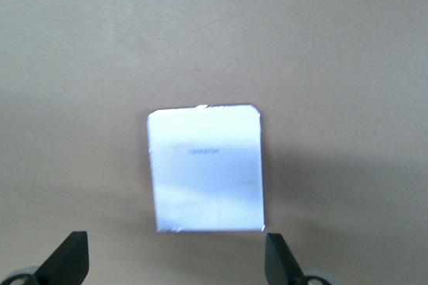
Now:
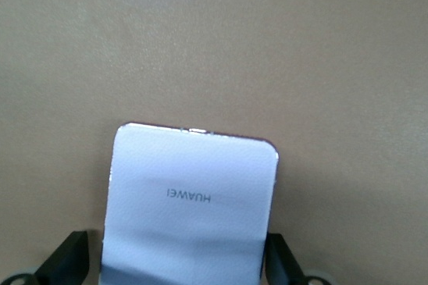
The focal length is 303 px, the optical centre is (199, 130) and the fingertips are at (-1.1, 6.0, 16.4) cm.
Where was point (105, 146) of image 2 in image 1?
[142, 128]
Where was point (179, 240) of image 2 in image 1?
[203, 182]
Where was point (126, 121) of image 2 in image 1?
[154, 109]
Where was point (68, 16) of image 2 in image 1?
[101, 39]
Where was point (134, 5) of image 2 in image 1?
[146, 24]
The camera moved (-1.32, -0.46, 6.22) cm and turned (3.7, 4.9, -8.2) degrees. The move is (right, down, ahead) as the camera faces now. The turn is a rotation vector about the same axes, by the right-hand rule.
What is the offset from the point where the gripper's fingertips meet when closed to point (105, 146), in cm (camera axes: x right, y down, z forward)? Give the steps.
Same point in image 1: (142, 128)
Lens distortion: small
Corrected for the turn = (142, 128) rotated by (-3.7, -4.9, 8.2) degrees = (114, 138)
Disparity in x = 114 - 105 = 9 px, too small to triangulate
Estimated depth ~ 15.3 cm
Right of the camera = (x - centre x) * depth / focal length = (105 - 199) * 15.3 / 303 = -4.7 cm
Down from the camera = (y - centre y) * depth / focal length = (146 - 130) * 15.3 / 303 = 0.8 cm
Offset = (right, down, depth) - fingertips = (-4.7, 0.8, 15.3) - (-1.1, 6.0, 16.4) = (-3.6, -5.2, -1.1) cm
Would the fingertips close on that exact spot? no
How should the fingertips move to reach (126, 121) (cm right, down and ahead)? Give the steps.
Same point in image 1: (154, 109)
Lens distortion: small
Corrected for the turn = (154, 109) rotated by (-3.7, -4.9, 8.2) degrees = (129, 120)
Disparity in x = 129 - 126 = 3 px, too small to triangulate
Estimated depth ~ 15.3 cm
Right of the camera = (x - centre x) * depth / focal length = (126 - 199) * 15.3 / 303 = -3.7 cm
Down from the camera = (y - centre y) * depth / focal length = (121 - 130) * 15.3 / 303 = -0.5 cm
Offset = (right, down, depth) - fingertips = (-3.7, -0.5, 15.3) - (-1.1, 6.0, 16.4) = (-2.6, -6.5, -1.1) cm
Would the fingertips close on that exact spot? no
